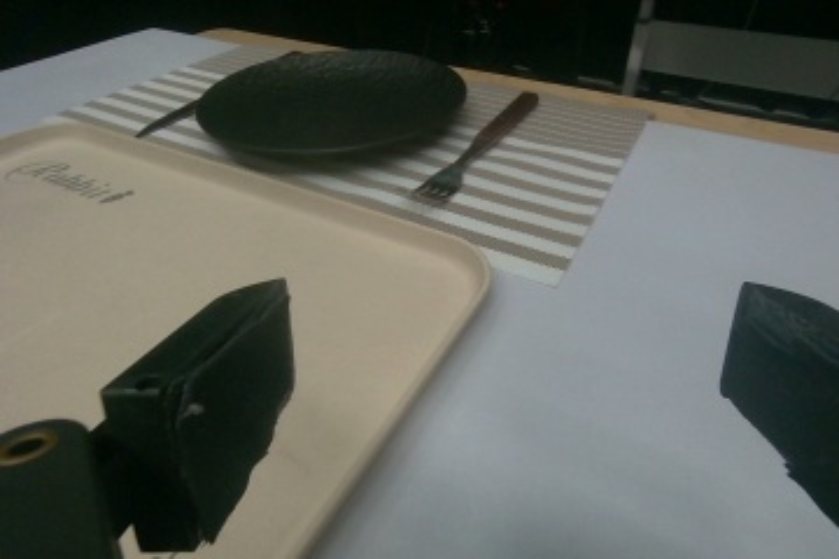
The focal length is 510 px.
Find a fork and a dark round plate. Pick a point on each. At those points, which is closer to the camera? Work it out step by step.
Fork: at (443, 182), depth: about 33.4 cm
Dark round plate: at (353, 98), depth: about 42.7 cm
Depths: 33.4 < 42.7
Closer to the camera: fork
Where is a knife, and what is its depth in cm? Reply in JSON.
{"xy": [164, 122], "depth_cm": 41.2}
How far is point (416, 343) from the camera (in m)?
0.228
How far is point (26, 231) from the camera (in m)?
0.293
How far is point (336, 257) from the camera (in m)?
0.275
